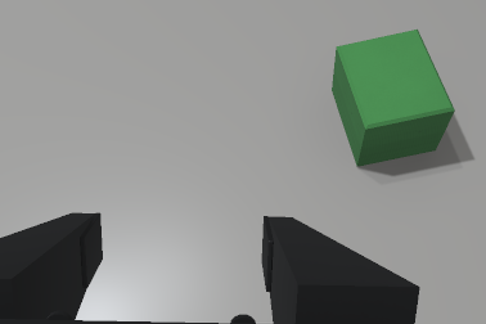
Prompt: From the wrist camera, does the block located at 390,98 show up left or right of the gripper?
Response: right

Prompt: From the wrist camera, does point 391,161 show up left or right of the gripper?
Response: right

Prompt: From the wrist camera, does point 423,274 show up left or right of the gripper?
Response: right

Prompt: Could you estimate how far point 203,244 is from the fingertips of the gripper (cm)? Leave out the unit.
Response: 9.6

Prompt: what is distance of point 391,161 to the camera
[cm] Leave out the unit.
Response: 27.1

Prompt: in my own camera frame should I move up or down so I'm pointing straight at the block located at 390,98
Response: up

Prompt: Give the up/down error between the gripper's forward axis and point 423,274, measured in the wrist camera view. [cm]
Response: down 4.6

Prompt: Teleop check — nudging the hand 4 centimetres forward, would it still be short of the block located at 390,98? Return a boolean.
Response: true

